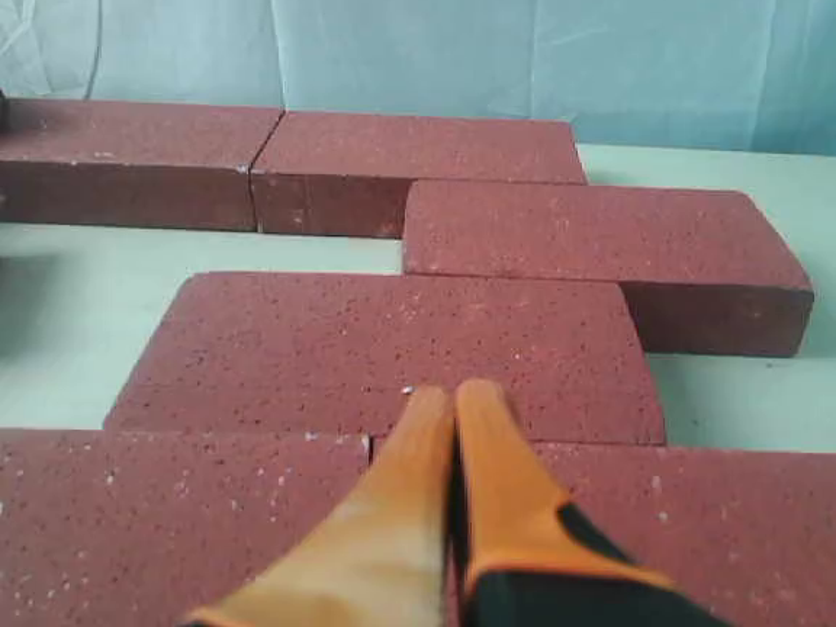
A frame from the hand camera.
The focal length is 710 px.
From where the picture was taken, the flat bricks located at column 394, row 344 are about 34.7 centimeters away.
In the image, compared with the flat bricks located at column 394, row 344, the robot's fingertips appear lower.
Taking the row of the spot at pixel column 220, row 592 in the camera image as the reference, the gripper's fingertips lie above it.
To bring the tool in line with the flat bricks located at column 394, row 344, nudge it left.
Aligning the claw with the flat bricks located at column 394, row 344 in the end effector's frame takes 3.1 centimeters left and 9.3 centimeters down.
